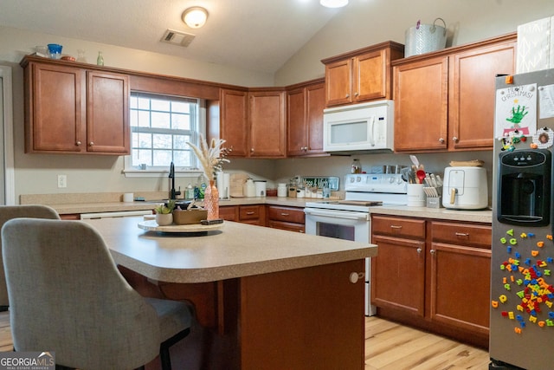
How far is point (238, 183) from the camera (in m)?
5.004
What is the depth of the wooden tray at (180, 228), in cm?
189.6
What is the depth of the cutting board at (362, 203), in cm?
374.6
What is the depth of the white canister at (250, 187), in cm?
491.0
